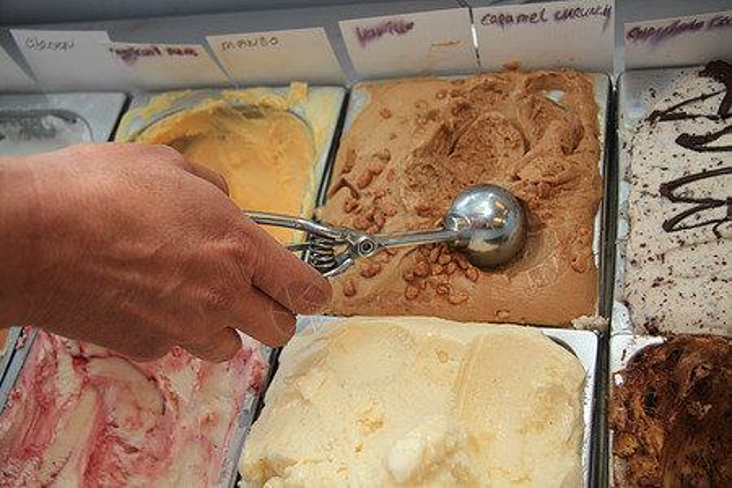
Whats the length of the white label card at pixel 412,44
(A) 3.2 inches
(B) 2.2 inches
-> A
